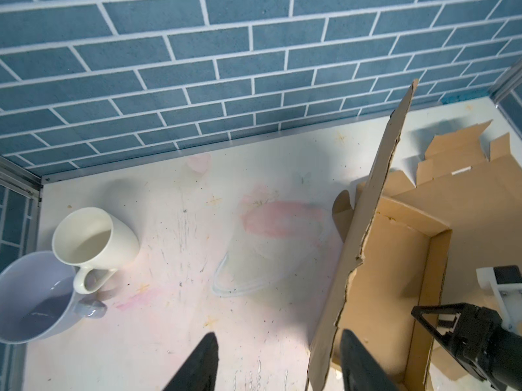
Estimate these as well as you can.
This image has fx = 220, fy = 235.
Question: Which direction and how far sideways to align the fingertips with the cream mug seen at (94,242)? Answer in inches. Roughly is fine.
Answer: left: 12in

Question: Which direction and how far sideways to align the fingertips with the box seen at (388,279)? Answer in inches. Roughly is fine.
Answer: right: 9in

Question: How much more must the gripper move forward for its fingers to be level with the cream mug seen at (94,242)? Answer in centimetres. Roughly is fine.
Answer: 26cm

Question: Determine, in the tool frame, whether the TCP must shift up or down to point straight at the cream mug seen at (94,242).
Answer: down

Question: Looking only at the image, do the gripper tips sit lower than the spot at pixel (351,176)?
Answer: yes

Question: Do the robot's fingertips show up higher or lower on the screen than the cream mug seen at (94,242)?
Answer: lower

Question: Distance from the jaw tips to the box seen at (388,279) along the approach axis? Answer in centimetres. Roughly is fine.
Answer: 26cm

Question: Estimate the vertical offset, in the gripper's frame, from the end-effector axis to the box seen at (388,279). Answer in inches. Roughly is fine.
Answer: down: 8in

